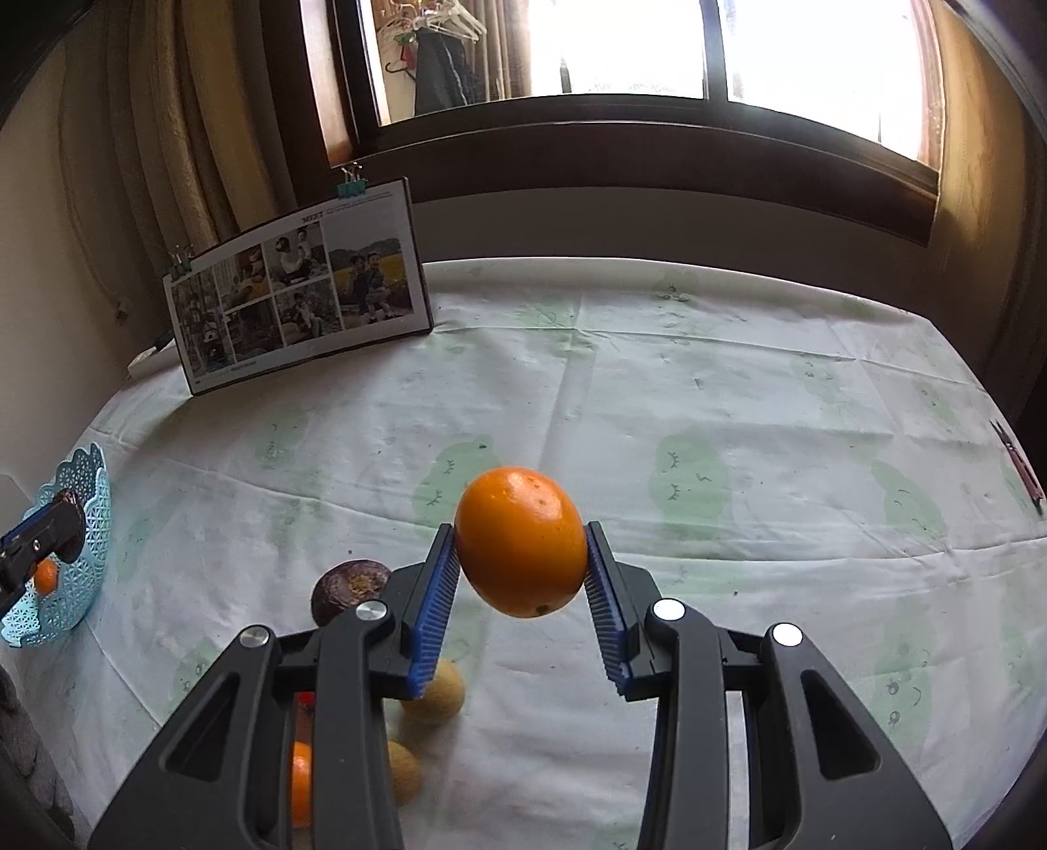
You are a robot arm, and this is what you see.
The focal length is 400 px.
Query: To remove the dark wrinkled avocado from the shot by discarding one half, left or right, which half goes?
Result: Left
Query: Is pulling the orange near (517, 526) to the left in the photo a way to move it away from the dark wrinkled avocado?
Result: No
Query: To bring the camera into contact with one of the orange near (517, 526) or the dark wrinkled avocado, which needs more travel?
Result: The dark wrinkled avocado
